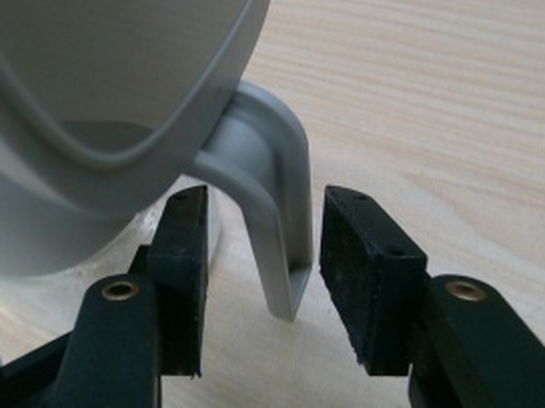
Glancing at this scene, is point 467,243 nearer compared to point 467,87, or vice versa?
point 467,243

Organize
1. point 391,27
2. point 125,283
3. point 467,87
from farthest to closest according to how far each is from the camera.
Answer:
point 391,27
point 467,87
point 125,283

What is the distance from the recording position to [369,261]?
74 mm

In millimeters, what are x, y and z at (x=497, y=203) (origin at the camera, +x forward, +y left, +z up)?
(180, -87, 1)

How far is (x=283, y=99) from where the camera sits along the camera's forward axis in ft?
0.71

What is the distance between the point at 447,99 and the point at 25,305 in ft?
0.67

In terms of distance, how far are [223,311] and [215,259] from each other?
0.02 metres

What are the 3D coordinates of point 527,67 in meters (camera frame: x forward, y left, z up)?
(0.222, -0.123, 0.067)

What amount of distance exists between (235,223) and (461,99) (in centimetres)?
12.3

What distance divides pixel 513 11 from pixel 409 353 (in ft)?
0.79

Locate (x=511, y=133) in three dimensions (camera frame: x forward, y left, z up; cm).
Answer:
(20.0, -10.3, 3.1)

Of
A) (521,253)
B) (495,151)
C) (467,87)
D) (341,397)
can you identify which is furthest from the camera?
(467,87)

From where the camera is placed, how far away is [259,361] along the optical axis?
0.483ft

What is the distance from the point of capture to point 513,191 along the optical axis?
183 mm

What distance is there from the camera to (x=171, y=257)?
7.2cm

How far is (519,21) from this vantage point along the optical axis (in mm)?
243

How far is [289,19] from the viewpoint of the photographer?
0.827ft

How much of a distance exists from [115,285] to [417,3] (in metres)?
0.25

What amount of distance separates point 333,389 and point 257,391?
24 mm

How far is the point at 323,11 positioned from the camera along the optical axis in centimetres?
25.5

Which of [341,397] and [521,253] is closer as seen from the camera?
[341,397]

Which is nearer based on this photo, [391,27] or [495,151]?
[495,151]

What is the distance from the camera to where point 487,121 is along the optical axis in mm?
204
